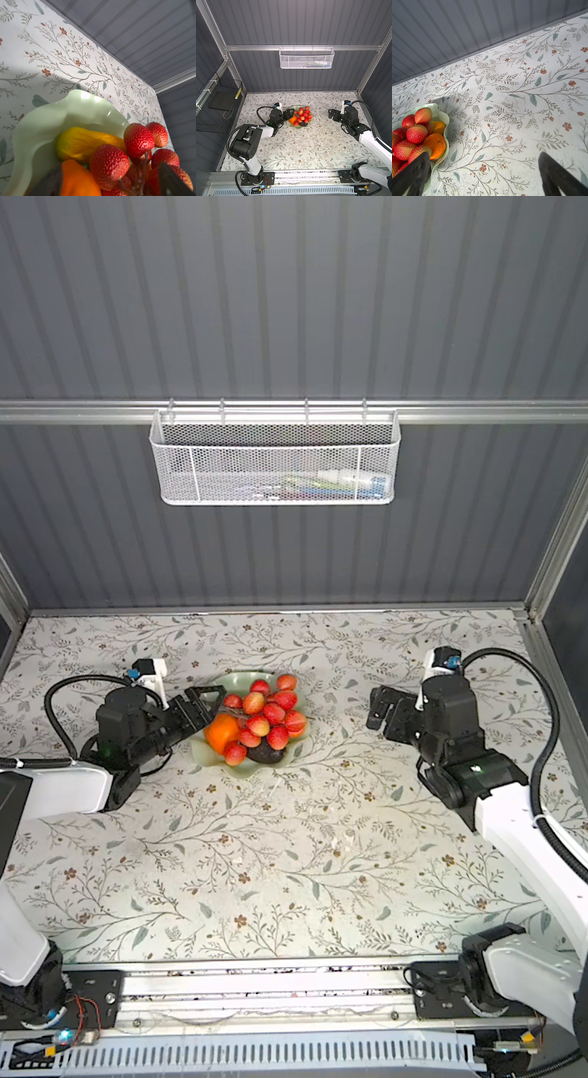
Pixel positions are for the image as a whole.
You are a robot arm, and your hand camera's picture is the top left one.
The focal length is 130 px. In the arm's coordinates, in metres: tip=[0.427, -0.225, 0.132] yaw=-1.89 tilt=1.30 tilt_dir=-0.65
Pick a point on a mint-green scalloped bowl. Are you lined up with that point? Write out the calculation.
Mint-green scalloped bowl: pixel (38, 125)
Spot straight below the gripper: (36, 185)
Gap right in the image ≈ -0.038 m
Gap up in the image ≈ 0.040 m
Image right, in the arm's axes = (cos(yaw), sin(yaw)) = (cos(-1.89), sin(-1.89)) = (-0.314, -0.949)
Image up, in the arm's axes = (-sin(yaw), cos(yaw)) = (0.949, -0.314)
Move = gap right * image right + gap up * image up = -0.038 * (-0.314, -0.949) + 0.040 * (0.949, -0.314) = (0.050, 0.024) m
Goal = tip + move = (0.427, -0.225) + (0.050, 0.024) = (0.477, -0.201) m
Distance to move = sqrt(0.050^2 + 0.024^2) = 0.055 m
Lined up (within 0.02 m)? 0.055 >= 0.02, so no
